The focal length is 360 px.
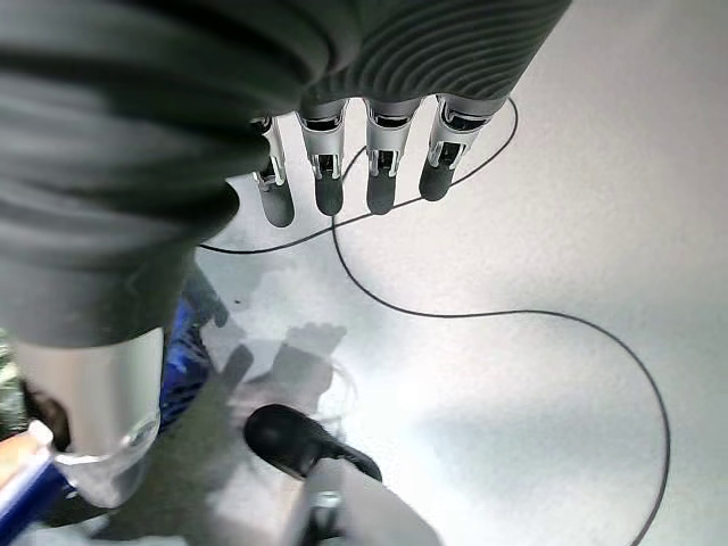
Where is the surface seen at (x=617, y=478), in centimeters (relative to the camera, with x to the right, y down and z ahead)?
(37.9, 26.4, 50.8)

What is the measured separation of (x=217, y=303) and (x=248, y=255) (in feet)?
0.295

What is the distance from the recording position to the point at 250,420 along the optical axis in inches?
19.18

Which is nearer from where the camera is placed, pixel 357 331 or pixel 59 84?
pixel 59 84

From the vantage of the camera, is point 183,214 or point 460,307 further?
point 460,307

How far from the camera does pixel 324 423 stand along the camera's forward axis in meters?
0.513

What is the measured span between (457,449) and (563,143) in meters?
0.582

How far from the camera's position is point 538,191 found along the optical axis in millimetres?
640

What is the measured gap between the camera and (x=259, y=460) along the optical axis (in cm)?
49.7

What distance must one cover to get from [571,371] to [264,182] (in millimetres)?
578

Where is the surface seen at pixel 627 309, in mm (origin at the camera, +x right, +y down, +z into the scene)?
(448, 30, 580)

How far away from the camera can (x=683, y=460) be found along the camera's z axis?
522 mm

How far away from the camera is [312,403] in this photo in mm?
521

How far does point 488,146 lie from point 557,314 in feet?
1.082

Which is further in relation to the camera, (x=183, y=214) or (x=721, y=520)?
(x=721, y=520)

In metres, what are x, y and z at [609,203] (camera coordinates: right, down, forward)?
(0.461, -0.156, 0.638)

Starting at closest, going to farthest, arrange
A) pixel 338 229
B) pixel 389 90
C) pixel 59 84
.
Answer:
1. pixel 59 84
2. pixel 389 90
3. pixel 338 229

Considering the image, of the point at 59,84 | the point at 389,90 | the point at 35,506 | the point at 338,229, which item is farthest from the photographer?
the point at 338,229

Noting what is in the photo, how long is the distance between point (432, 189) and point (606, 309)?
560mm

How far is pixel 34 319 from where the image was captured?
4.8 centimetres

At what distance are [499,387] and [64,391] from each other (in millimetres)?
570

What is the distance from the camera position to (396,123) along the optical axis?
0.135 metres

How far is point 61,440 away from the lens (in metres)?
0.063
